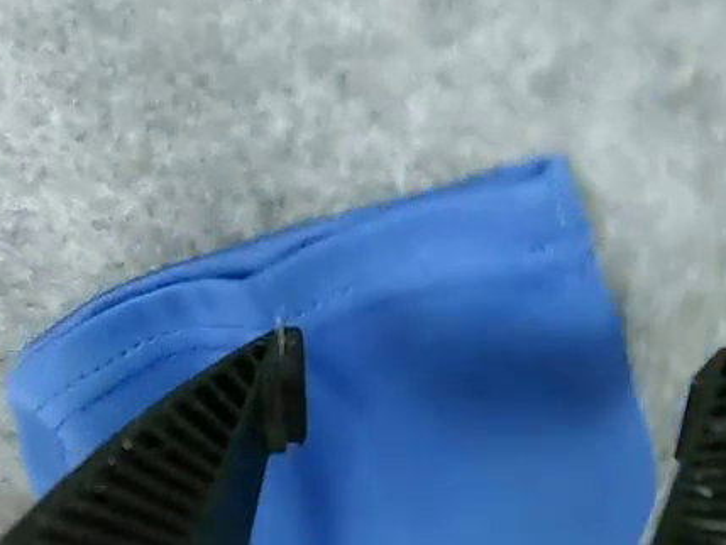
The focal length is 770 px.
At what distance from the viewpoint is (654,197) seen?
131mm

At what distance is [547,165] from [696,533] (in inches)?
2.45

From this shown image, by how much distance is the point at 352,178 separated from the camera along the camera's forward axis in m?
0.137

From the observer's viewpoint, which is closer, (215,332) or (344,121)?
(344,121)

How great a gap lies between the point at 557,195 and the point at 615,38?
27 millimetres

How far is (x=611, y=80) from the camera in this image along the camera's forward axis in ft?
0.393

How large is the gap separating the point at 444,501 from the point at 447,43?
0.341ft

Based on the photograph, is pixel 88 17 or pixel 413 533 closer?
pixel 88 17

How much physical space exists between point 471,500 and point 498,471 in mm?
11

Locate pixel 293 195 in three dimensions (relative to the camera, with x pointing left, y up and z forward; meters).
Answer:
(0.013, 0.014, 0.142)

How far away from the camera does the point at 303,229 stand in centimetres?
14.4

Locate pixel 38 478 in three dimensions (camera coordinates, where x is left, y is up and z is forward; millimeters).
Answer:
(82, -52, 195)

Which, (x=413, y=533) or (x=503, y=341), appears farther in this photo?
(x=413, y=533)

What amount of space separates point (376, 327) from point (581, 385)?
40mm

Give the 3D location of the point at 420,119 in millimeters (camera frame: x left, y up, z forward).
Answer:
(-10, 26, 129)

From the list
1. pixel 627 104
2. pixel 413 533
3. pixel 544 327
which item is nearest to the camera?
pixel 627 104

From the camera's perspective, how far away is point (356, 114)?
5.11 inches

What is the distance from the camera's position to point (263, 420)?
11.9cm

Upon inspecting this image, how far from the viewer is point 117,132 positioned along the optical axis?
0.458ft

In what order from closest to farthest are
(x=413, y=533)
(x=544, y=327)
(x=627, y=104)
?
(x=627, y=104), (x=544, y=327), (x=413, y=533)

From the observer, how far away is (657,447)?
0.163 metres

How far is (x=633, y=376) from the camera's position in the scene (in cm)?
15.3

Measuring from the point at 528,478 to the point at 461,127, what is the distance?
8.1cm
